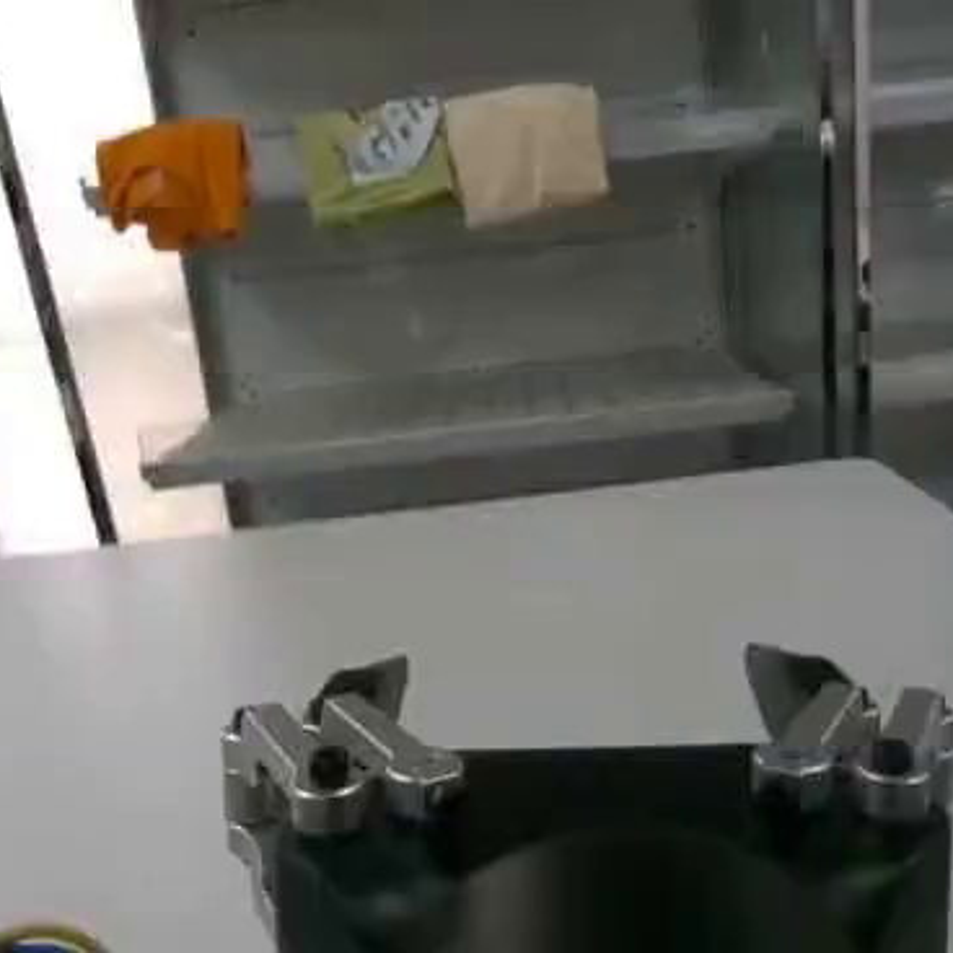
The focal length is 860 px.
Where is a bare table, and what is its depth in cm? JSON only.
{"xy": [110, 674], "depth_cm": 44.8}
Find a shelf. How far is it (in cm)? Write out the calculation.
Position in the image: (475, 415)
Opposite edges: (146, 450), (769, 380)
Size in pixels = sqrt((769 - 146)^2 + (450 - 380)^2) = 627 px
Actual size: about 91.7 cm
Distance from the camera = focal length * actual size / size in pixels = 860 * 91.7 / 627 = 125.8 cm
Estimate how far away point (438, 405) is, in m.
1.30
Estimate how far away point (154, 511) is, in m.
1.81
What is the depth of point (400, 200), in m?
1.08
